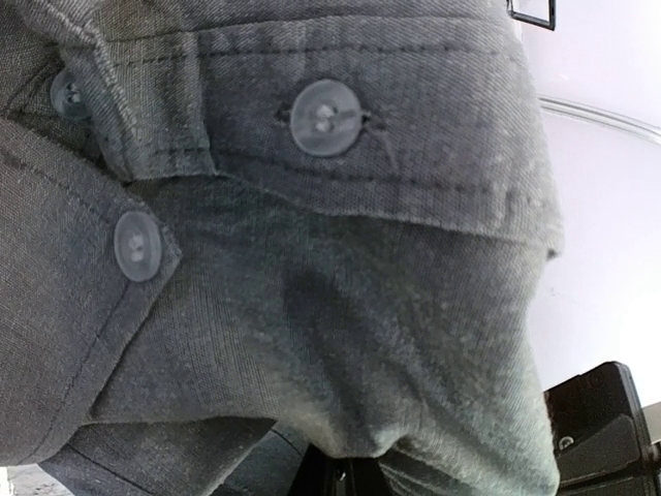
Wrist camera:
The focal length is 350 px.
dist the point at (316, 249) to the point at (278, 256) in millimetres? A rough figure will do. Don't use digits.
nine millimetres
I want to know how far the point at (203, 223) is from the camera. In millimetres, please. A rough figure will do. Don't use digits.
seventy-five millimetres
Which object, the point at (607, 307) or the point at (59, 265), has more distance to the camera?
the point at (607, 307)
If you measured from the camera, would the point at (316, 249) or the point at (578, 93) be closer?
the point at (316, 249)
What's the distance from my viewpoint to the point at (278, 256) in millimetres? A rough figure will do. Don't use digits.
seventy-five millimetres
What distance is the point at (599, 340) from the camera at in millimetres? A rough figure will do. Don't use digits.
five hundred ninety-four millimetres
